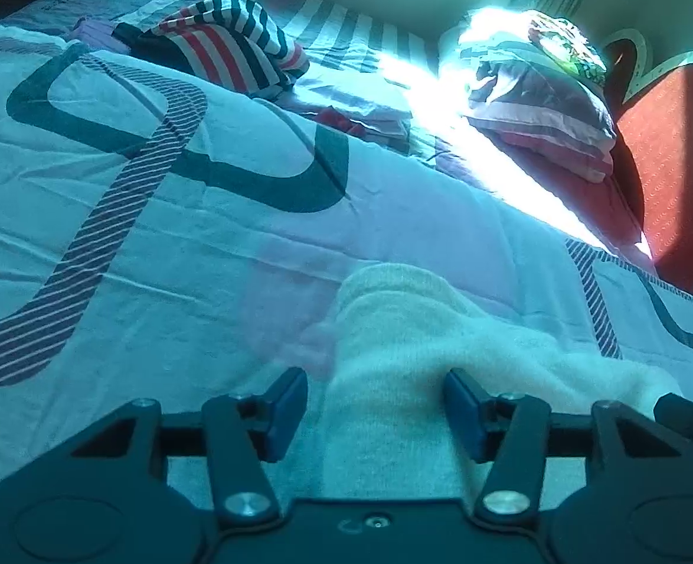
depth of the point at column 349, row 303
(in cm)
18
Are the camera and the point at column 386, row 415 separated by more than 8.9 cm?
Yes.
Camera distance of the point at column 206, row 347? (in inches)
7
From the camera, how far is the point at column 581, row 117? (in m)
1.02
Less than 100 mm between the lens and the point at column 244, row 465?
Yes.
